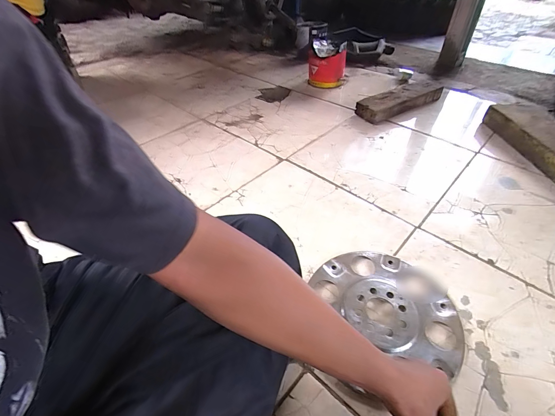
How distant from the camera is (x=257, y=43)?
165.2 cm

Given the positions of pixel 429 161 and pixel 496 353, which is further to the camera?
pixel 429 161

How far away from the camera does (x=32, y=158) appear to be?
0.566ft

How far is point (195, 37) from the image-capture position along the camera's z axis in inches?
67.44

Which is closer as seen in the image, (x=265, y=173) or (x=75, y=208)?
(x=75, y=208)

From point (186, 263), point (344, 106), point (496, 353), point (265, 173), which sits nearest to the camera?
point (186, 263)

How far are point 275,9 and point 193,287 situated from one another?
3.758 ft

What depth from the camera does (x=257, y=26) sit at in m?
1.126

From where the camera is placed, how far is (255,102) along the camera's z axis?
3.881 feet

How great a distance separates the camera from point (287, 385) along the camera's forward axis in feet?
1.485

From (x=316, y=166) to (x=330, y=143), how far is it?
14.2 cm

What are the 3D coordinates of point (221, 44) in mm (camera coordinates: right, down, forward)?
(-319, -930, 1684)

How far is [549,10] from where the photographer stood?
6.060ft

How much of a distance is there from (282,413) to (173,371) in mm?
203

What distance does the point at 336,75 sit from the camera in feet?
3.953

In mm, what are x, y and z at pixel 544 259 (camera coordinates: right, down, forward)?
(535, 103, 593)

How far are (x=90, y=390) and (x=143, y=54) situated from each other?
5.458ft

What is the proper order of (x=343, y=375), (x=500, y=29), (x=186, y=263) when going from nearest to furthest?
(x=186, y=263) < (x=343, y=375) < (x=500, y=29)

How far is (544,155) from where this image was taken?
783mm

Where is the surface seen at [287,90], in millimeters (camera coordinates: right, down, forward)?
(45, -514, 1293)

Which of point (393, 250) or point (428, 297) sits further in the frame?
point (393, 250)

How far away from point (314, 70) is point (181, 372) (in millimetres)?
1193

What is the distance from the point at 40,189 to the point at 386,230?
0.633 meters
